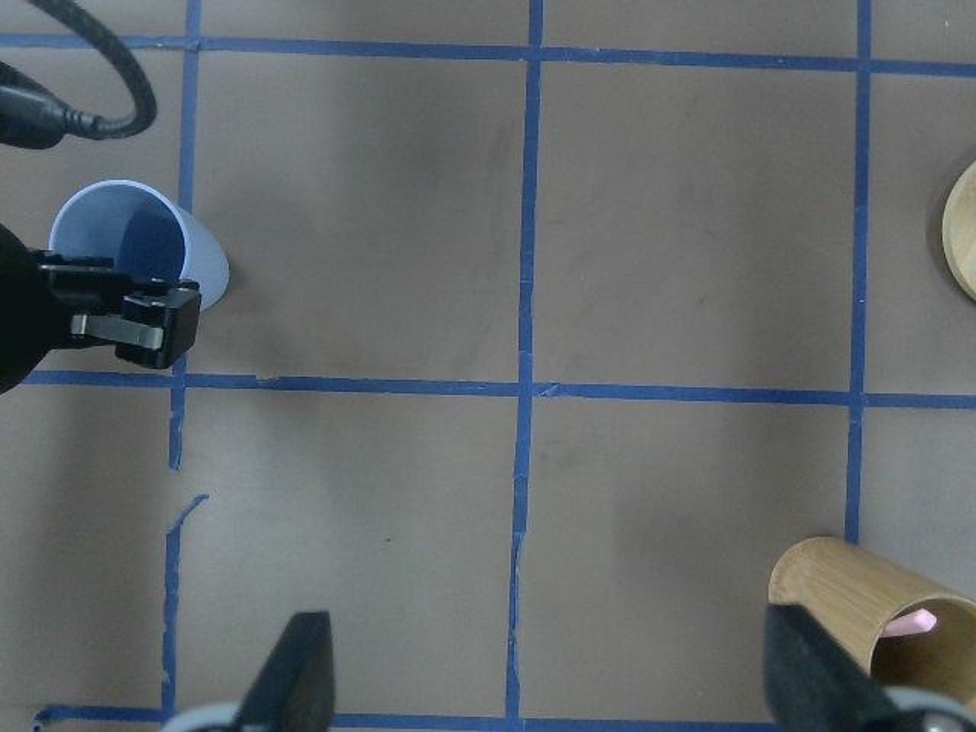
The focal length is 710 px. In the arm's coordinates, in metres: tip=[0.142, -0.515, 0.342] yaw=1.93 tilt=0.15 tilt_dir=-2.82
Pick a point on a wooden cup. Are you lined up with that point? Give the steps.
Wooden cup: at (851, 587)
Where the gripper would land: (508, 473)
Error right in the picture ≈ 0.202 m
Error up in the picture ≈ -0.062 m
Picture right, in the arm's axes = (cos(yaw), sin(yaw)) = (cos(1.93), sin(1.93)) = (-0.352, 0.936)
Picture up, in the arm's axes = (-sin(yaw), cos(yaw)) = (-0.936, -0.352)
Move = error right * picture right + error up * picture up = 0.202 * (-0.352, 0.936) + (-0.062) * (-0.936, -0.352) = (-0.013, 0.211) m
Goal = tip + move = (0.142, -0.515) + (-0.013, 0.211) = (0.129, -0.304) m
Length of the move = sqrt((-0.013)^2 + 0.211^2) = 0.211 m
Lined up (within 0.02 m)? 0.211 >= 0.02, so no
